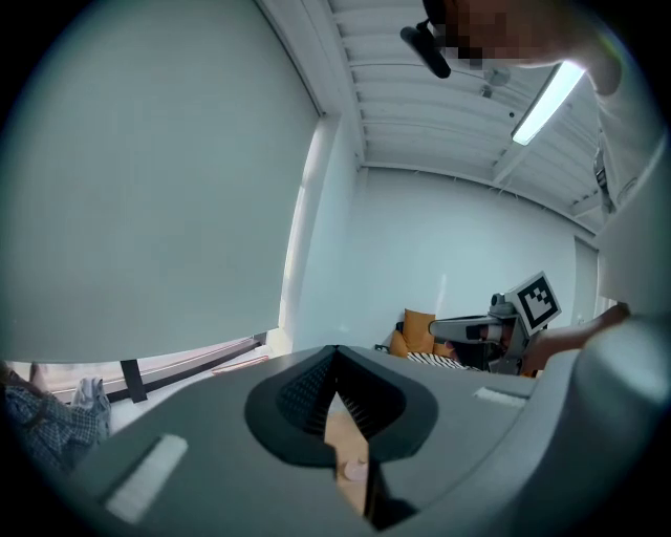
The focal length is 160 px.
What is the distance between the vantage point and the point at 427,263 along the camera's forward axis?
5.824 feet

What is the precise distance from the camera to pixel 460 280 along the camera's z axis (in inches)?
65.03

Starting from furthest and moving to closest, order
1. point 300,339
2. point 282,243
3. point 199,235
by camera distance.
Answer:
point 300,339 → point 282,243 → point 199,235

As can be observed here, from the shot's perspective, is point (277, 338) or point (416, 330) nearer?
point (277, 338)

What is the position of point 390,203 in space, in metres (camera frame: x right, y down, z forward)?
(0.736, -0.834, 1.931)

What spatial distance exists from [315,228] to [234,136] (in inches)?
29.08

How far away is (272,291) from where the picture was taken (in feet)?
3.285

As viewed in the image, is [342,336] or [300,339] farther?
[342,336]

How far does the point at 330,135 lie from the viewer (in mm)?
1134

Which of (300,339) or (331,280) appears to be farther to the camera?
(331,280)

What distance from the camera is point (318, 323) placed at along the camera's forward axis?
1.494 m

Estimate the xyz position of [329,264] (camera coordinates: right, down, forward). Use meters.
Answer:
(-0.046, -0.025, 1.522)

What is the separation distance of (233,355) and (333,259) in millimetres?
1212

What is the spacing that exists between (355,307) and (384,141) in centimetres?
217.0

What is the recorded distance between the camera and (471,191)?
5.420 feet

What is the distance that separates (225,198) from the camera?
0.604 metres

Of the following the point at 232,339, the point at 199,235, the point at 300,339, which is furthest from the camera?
the point at 300,339

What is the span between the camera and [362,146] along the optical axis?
1655 mm

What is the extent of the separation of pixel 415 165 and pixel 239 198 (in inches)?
83.45

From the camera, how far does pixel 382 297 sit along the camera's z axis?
1879 mm

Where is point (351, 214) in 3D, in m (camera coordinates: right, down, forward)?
(0.230, -0.705, 2.036)

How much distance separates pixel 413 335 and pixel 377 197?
5.752ft

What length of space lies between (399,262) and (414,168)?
1.278m
